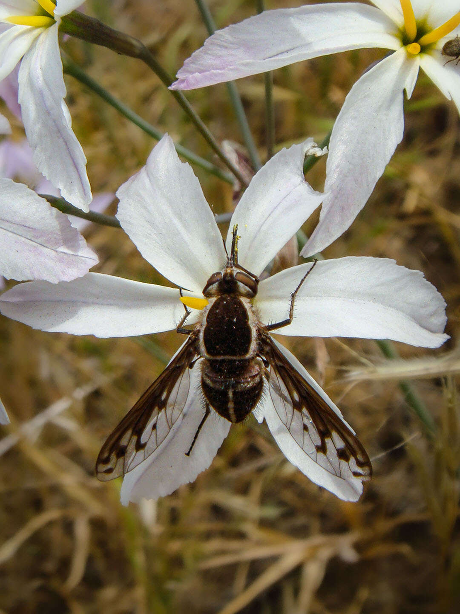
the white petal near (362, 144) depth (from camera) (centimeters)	8.7
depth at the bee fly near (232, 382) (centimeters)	9.0
